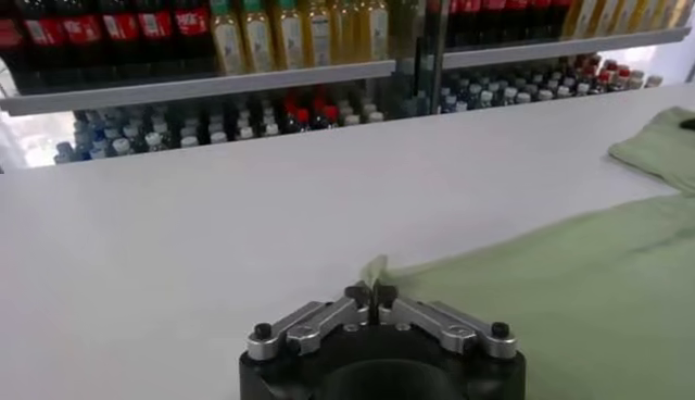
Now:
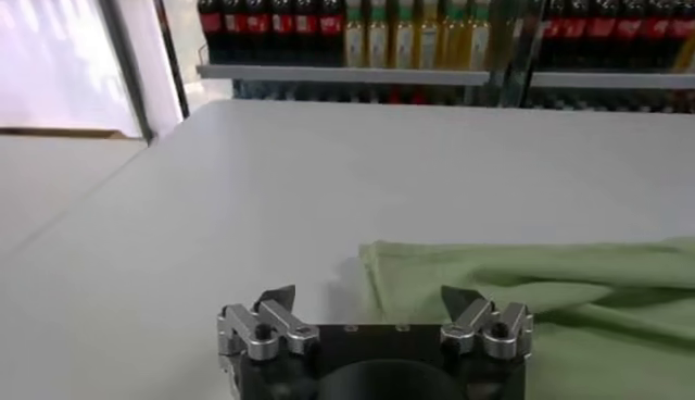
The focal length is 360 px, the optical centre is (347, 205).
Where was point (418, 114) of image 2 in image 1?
[354, 145]
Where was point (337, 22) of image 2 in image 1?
[199, 18]
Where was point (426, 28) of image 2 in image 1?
[315, 16]
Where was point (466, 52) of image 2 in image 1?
[365, 40]
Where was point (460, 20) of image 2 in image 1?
[353, 2]
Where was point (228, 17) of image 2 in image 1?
[31, 25]
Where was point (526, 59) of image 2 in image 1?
[435, 40]
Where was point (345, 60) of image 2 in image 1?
[222, 66]
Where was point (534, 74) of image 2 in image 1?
[445, 56]
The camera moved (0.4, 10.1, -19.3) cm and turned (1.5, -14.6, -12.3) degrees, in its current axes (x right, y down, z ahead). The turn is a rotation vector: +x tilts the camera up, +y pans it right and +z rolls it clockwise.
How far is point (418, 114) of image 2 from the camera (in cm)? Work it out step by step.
In image 1: (354, 145)
Lens distortion: small
Without the rotation = (354, 145) rotated by (-1.5, 14.6, 12.3) degrees = (460, 165)
Shift in y = 165 - 114 = 51 px
Pixels from centre = 165 - 205 = -40 px
Depth = (focal length * move down - pixels from centre * move ahead) / shift = (360 * 10.1 - (-40) * (-19.3)) / 51 = (3636 - 772) / 51 = 2864 / 51 = 56.2 cm
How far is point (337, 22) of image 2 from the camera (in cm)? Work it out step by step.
In image 1: (199, 18)
Lens distortion: small
Without the rotation = (199, 18) rotated by (-1.5, 14.6, 12.3) degrees = (337, 23)
Shift in y = 23 - 22 = 1 px, too small to triangulate
Depth by eye: about 101.8 cm
